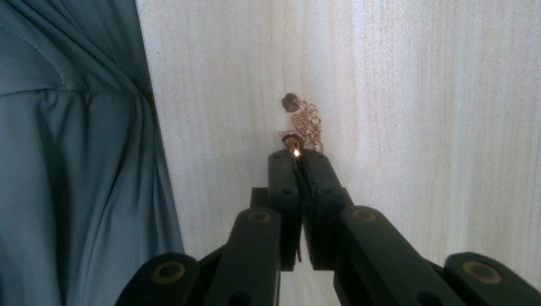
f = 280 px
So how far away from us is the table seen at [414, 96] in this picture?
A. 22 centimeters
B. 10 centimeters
B. 10 centimeters

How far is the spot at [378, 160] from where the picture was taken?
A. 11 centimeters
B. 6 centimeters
A. 11 centimeters

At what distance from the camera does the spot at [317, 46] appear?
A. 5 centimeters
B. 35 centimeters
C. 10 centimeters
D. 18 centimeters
C. 10 centimeters

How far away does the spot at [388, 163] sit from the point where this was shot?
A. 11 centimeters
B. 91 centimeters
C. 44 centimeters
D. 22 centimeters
A. 11 centimeters

